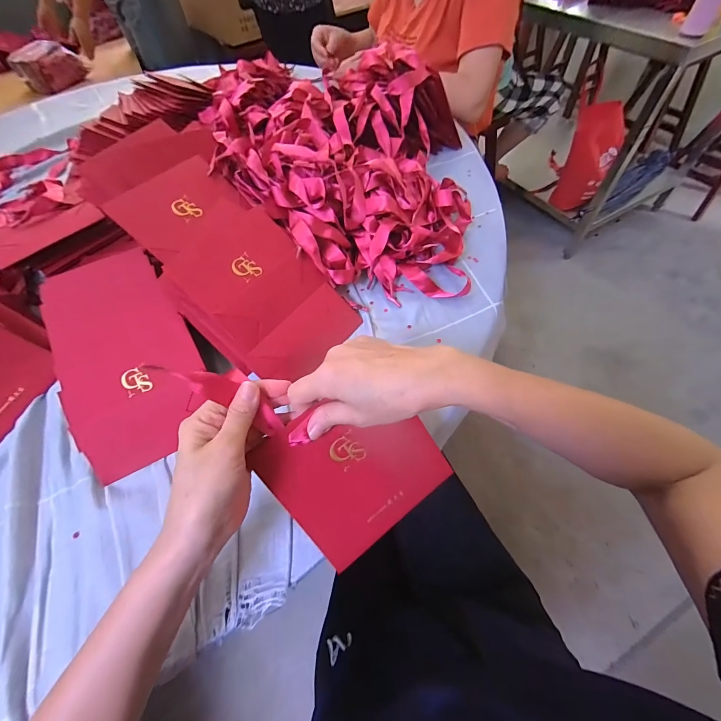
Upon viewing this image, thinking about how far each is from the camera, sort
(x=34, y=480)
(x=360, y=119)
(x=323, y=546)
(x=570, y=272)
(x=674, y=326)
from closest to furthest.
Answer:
(x=323, y=546)
(x=34, y=480)
(x=360, y=119)
(x=674, y=326)
(x=570, y=272)

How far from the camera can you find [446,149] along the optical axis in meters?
0.636

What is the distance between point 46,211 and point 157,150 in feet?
0.686

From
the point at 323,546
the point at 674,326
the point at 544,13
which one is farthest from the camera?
the point at 674,326

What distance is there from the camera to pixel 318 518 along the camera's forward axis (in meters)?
0.290

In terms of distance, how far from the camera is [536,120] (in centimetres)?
136.0

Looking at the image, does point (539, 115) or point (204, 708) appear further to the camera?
point (539, 115)

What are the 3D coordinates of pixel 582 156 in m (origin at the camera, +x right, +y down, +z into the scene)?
(0.911, -0.840, 1.362)

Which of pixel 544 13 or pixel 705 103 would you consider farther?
pixel 705 103

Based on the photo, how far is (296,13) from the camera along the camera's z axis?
1.311 metres

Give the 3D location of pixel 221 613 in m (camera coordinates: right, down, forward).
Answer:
(-0.118, 0.214, 0.281)

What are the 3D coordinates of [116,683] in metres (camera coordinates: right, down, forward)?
(-0.145, 0.192, 0.197)

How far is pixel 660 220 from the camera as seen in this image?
1.600m

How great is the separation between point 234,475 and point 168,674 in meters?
0.186

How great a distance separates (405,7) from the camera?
0.767 m

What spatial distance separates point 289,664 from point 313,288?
1077 mm

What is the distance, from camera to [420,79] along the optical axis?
533 mm

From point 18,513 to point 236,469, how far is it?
279mm

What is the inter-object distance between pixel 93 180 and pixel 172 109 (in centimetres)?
35.1

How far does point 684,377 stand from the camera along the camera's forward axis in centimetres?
139.9

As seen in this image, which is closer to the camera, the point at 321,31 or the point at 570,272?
the point at 321,31

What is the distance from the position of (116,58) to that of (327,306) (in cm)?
250.3

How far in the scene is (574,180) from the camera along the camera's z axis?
1.432 m
